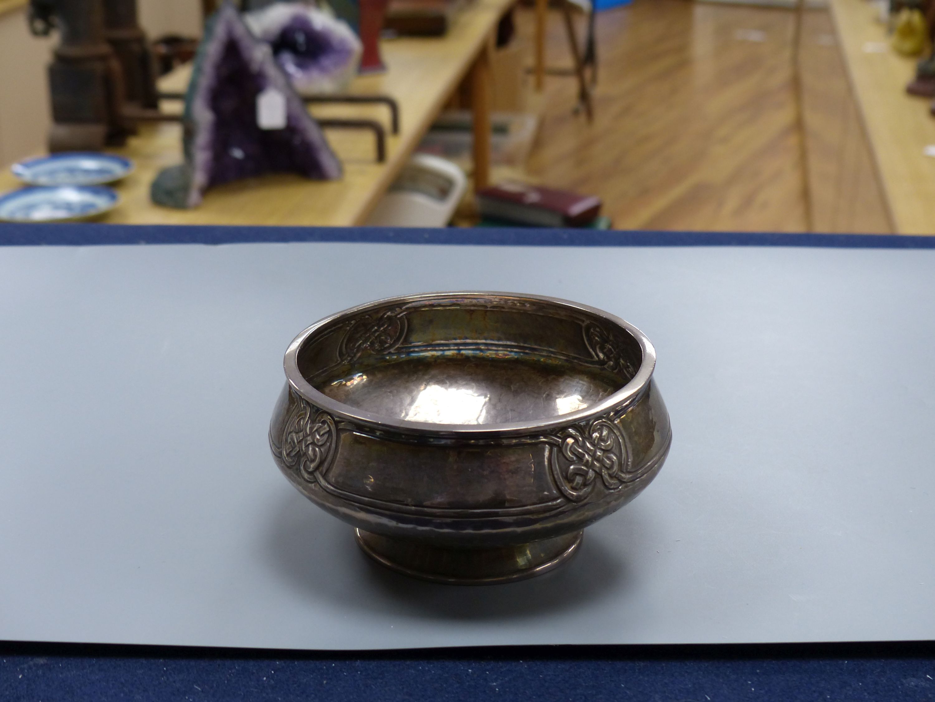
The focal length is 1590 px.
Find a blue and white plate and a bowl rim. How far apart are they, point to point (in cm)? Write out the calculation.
Blue and white plate: at (73, 168), depth ≈ 190.4 cm
Bowl rim: at (470, 431), depth ≈ 86.4 cm
Offset across the image ≈ 54.2 cm
Depth offset = 190.4 − 86.4 = 104.0 cm
Straight-line distance = √(offset across the image² + depth offset²) = √(54.2² + 104.0²) = 117.3 cm
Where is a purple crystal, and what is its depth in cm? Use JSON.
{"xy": [309, 45], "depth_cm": 225.5}
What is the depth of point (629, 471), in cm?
89.6
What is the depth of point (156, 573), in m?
0.93
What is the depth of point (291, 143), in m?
1.92
